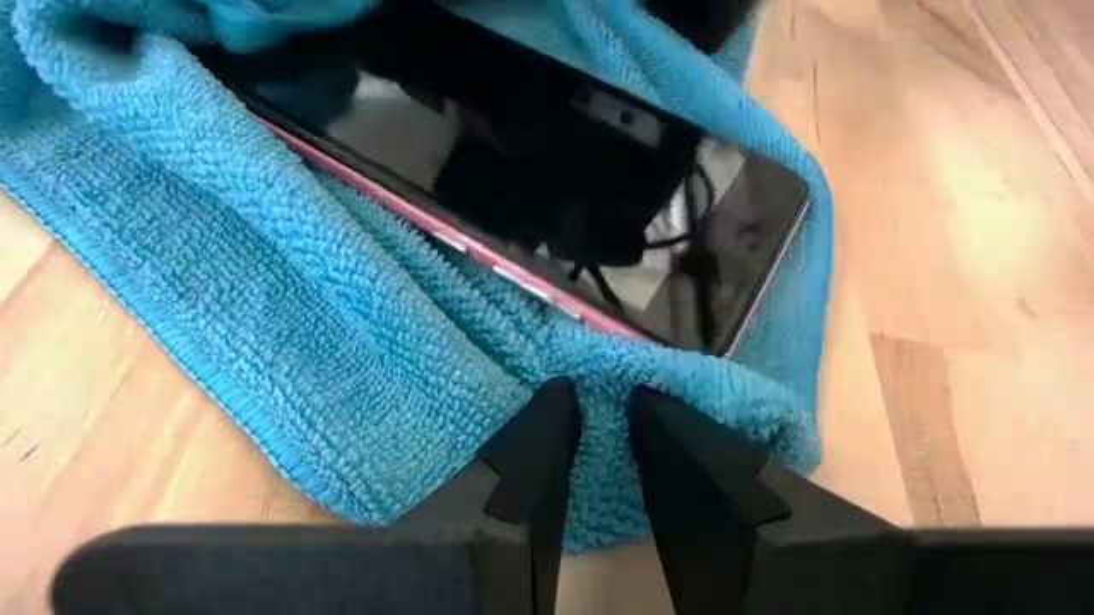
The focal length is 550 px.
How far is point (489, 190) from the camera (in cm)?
12.4
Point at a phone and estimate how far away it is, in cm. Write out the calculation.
Pixel: (552, 176)
Endpoints: (271, 49), (764, 283)
Span in the image = sqrt((764 - 271)^2 + (283 - 49)^2) = 546 px
Actual span: about 13.4 cm
Distance from the camera = focal length * actual span / span in the image = 550 * 13.4 / 546 = 13.5 cm
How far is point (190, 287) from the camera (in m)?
0.108
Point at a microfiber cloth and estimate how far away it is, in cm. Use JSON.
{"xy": [370, 352], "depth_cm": 10.7}
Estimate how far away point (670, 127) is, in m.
0.145
